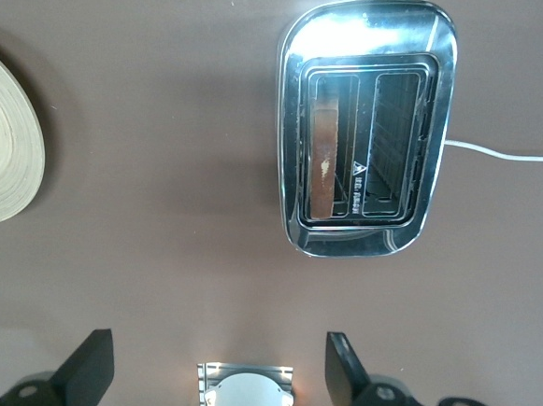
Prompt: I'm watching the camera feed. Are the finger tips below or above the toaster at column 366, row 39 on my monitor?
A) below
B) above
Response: A)

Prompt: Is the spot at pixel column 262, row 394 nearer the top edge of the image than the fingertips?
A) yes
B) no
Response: B)

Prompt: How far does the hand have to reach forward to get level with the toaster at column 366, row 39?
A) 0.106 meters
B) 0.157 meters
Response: B)

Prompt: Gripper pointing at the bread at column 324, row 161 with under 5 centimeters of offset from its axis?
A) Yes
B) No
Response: B)

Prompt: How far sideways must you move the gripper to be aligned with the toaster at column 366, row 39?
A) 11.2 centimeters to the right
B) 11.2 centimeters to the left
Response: A)

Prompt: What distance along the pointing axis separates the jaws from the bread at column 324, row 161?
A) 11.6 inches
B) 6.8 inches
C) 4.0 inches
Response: B)

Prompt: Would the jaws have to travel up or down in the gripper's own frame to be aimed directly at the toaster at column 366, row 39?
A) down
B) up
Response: B)

